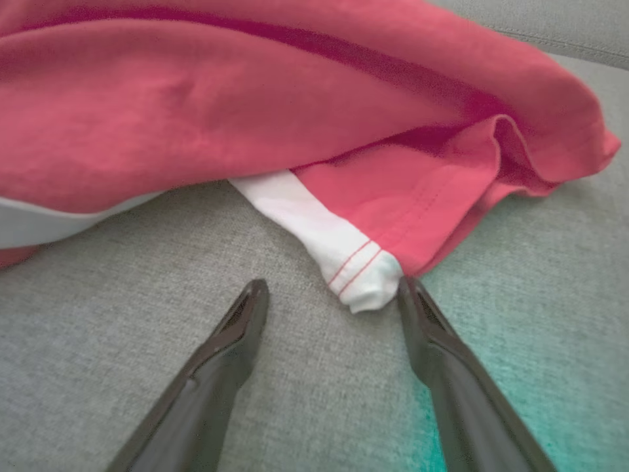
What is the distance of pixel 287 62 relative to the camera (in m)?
0.105

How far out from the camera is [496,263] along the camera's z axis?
10.7 centimetres

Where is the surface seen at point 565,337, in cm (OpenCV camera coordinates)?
(7.7, 3.1, 9.2)

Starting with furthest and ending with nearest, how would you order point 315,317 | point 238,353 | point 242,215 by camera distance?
point 242,215 > point 315,317 > point 238,353

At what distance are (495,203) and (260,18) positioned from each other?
9.7 cm

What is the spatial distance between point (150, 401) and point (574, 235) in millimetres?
152

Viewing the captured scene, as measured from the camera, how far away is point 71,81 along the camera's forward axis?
0.105 m

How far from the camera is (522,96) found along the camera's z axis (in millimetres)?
108

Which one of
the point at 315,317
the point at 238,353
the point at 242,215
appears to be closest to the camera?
the point at 238,353

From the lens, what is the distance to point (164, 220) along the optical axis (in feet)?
0.400

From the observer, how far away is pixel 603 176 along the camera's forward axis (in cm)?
13.5

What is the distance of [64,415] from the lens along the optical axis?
0.283 feet

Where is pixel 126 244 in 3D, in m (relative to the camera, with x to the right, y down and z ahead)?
(-0.066, 0.003, 0.117)

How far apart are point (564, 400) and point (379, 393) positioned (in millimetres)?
52

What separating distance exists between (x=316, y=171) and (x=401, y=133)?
0.123 ft

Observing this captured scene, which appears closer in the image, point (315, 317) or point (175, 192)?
point (315, 317)

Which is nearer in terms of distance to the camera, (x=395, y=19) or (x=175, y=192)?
(x=395, y=19)

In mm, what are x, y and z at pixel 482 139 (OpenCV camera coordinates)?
(59, -34, 113)

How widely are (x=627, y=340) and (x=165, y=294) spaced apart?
146 mm

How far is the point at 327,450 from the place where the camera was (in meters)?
0.078

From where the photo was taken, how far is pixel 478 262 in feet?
0.354

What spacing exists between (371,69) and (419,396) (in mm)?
106
